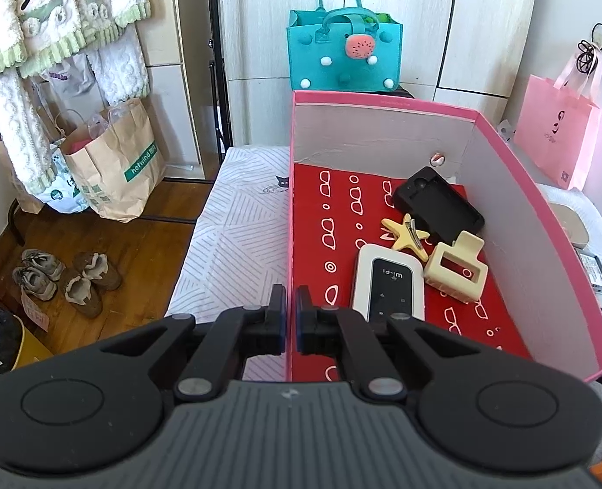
Question: How far is point [179, 89] from where the picture was taken (cm)? Return JSON.
Answer: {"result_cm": 102.7}

Question: Where along the depth axis is point [373, 363], counting from the camera (cm)? Return JSON.
Answer: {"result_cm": 7.0}

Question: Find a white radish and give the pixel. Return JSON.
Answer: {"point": null}

Question: Does this frame include the box? Return JSON.
Answer: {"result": true}

